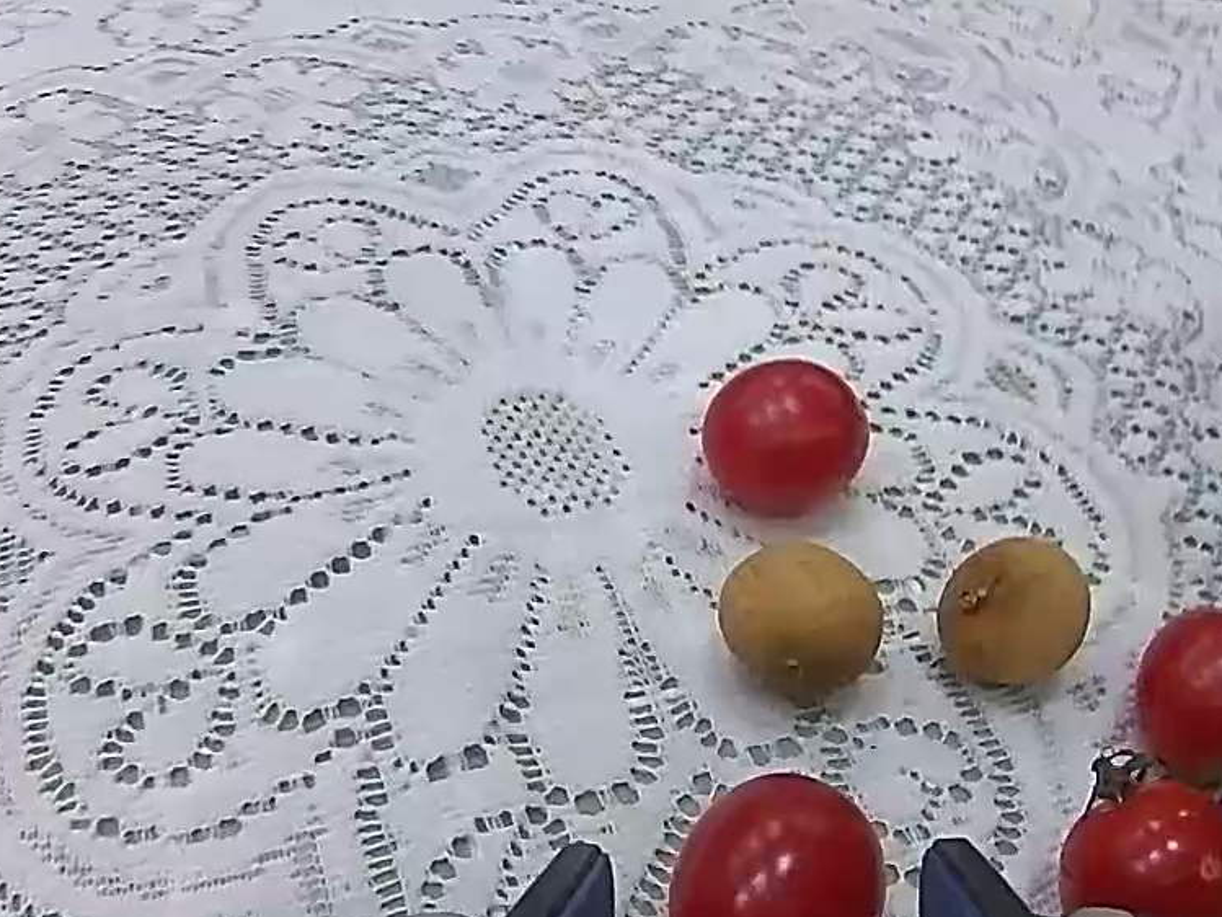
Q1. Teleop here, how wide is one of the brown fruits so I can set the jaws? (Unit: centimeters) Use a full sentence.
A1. One of the brown fruits has a width of 2.6 cm.

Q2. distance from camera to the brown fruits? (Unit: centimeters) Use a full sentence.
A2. From the lens, the brown fruits are about 19.7 cm away.

